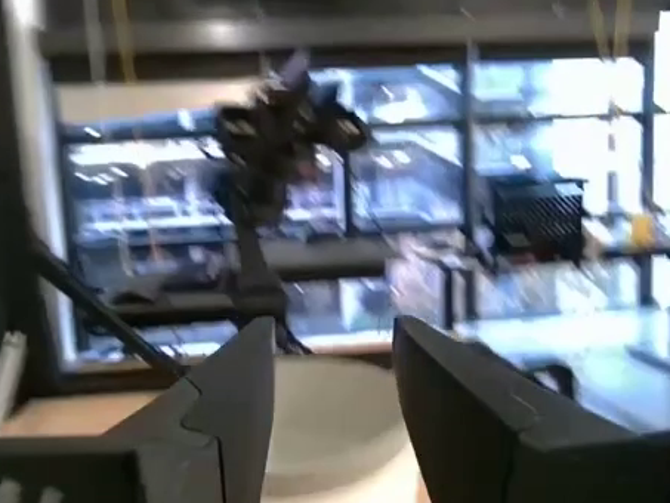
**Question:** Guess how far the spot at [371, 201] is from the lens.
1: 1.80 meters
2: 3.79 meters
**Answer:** 2

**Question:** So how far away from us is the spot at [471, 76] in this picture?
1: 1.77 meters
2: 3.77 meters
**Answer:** 2

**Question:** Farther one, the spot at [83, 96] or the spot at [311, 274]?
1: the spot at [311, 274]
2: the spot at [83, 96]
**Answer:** 2

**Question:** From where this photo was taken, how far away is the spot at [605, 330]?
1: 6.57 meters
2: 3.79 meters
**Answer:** 2

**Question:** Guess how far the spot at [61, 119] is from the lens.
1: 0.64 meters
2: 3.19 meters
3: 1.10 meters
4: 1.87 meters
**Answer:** 2

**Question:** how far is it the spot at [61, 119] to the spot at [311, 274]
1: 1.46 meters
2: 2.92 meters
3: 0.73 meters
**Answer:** 2

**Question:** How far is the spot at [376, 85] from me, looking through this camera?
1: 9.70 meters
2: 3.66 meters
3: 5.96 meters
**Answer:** 2

